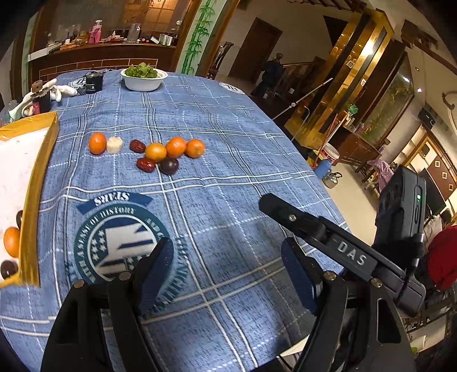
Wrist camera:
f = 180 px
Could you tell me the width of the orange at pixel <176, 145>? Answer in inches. 1.3in.
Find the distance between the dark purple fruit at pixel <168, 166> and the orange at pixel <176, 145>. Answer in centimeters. 4.1cm.
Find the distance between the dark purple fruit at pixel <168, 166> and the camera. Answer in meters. 0.245m.
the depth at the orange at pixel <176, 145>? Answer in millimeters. 265mm.
